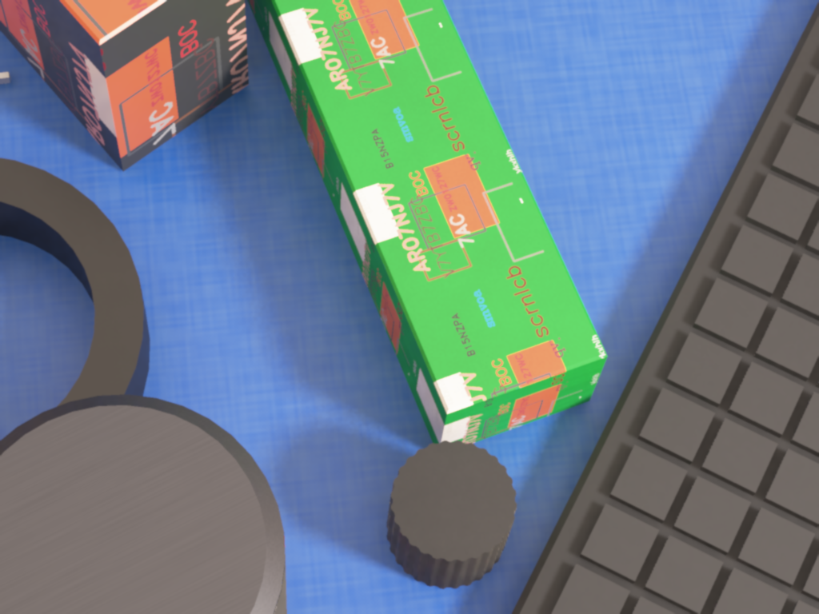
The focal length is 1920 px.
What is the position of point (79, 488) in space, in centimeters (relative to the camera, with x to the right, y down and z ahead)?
(-7.2, 3.9, 41.7)

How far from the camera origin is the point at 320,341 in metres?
0.552

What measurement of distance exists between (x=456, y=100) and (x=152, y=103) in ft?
0.285

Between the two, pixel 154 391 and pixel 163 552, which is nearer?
pixel 163 552

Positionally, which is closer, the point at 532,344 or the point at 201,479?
the point at 201,479

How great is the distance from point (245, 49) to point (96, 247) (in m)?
0.077

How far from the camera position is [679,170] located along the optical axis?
0.579m

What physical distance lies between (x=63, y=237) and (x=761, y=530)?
0.683 feet

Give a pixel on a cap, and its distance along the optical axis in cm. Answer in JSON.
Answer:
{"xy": [450, 514], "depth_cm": 50.4}

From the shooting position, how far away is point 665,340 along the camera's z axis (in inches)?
21.34

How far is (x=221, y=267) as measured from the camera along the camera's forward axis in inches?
22.01

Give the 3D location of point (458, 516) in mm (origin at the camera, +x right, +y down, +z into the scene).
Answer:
(13, 55, 504)

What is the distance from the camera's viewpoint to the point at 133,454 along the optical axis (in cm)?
42.1

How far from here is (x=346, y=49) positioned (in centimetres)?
54.7

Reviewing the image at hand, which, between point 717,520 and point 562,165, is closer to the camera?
point 717,520

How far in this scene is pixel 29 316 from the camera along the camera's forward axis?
1.804 ft

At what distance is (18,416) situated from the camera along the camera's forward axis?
538 millimetres
